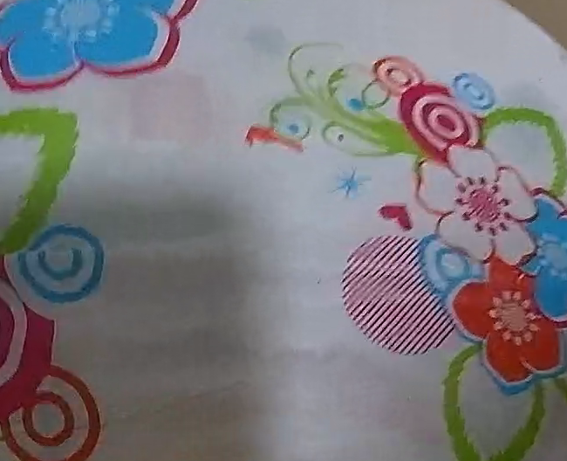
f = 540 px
How far apart, point to point, are the surface at <42, 361> and the surface at <113, 237>? Answer in centimeters. 4.3
How far apart, point to point, are the surface at <6, 259> and the surface at <467, 290>? Answer in centimeters. 14.1
How far apart, point to point, are the surface at <103, 274> and the surface at <399, 420>? Answer in centimeters. 9.4
What is the depth value of the surface at <42, 361>? Answer in centimeters. 13.9
